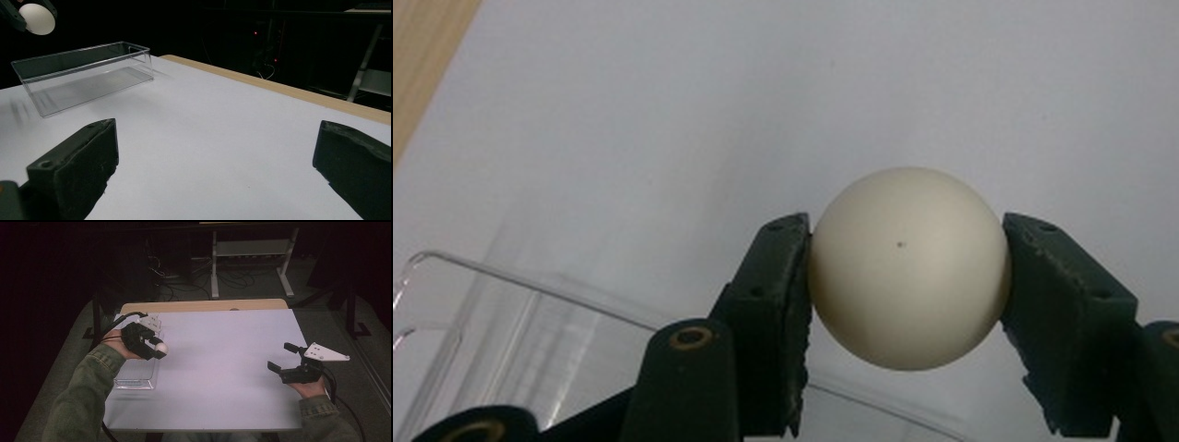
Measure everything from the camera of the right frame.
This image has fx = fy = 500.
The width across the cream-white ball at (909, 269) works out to 3.3 cm.
